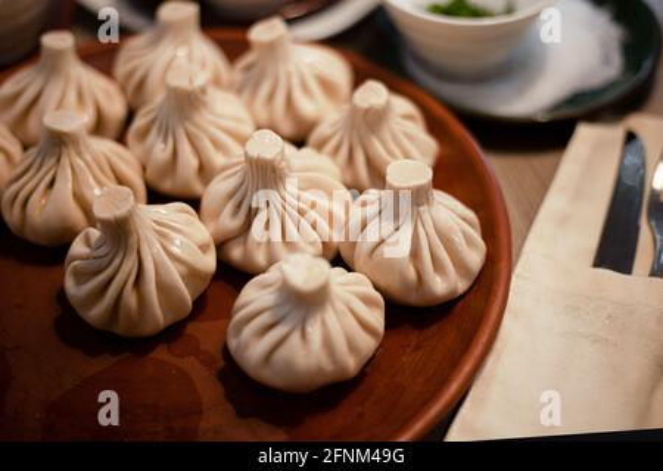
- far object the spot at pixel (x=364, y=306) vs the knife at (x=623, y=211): The knife at (x=623, y=211)
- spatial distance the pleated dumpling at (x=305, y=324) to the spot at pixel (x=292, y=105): 6.8 in
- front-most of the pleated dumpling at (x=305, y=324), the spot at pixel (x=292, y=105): The pleated dumpling at (x=305, y=324)
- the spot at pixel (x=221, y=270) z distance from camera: 23.0 in
